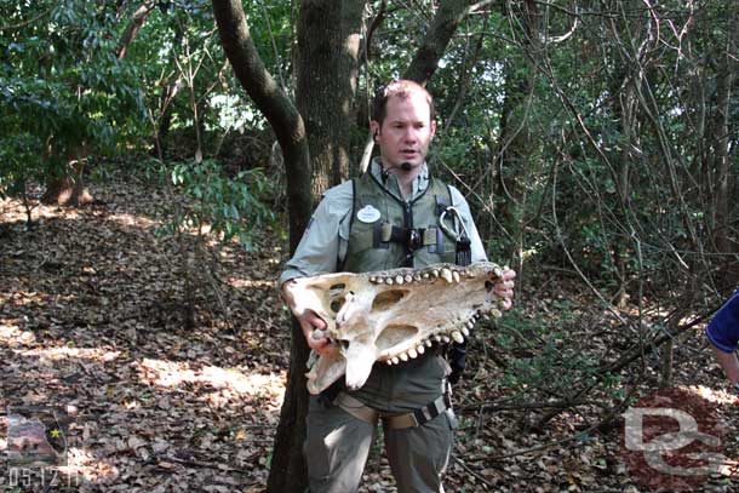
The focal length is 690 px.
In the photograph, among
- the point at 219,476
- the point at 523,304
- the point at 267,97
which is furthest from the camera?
the point at 523,304

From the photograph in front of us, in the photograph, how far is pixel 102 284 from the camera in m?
8.01

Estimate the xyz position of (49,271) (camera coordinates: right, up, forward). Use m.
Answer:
(-3.81, -0.30, 8.19)

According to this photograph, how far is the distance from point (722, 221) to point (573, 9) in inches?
87.5

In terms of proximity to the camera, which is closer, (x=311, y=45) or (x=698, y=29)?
(x=311, y=45)

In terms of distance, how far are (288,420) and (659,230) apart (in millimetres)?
2852

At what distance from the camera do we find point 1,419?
4.61m

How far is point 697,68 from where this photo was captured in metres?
5.20

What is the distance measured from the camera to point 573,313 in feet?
25.3

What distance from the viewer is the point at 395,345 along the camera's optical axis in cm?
249

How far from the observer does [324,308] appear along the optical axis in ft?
8.09

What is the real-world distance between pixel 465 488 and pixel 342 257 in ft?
8.26

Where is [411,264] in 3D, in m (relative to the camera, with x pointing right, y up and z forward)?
(0.16, -0.07, 2.59)

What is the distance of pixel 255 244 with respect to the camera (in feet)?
33.1

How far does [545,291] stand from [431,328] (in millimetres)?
6831

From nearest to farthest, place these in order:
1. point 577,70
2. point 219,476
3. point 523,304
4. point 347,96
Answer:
point 347,96
point 219,476
point 577,70
point 523,304

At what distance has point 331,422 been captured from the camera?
2.51 m

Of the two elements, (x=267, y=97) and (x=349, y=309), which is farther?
(x=267, y=97)

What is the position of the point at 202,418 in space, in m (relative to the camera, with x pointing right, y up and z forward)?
(-1.27, -1.31, 5.25)

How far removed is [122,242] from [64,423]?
500 centimetres

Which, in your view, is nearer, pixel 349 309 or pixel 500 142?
pixel 349 309

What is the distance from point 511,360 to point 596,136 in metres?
2.88

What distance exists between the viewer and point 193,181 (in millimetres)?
6477
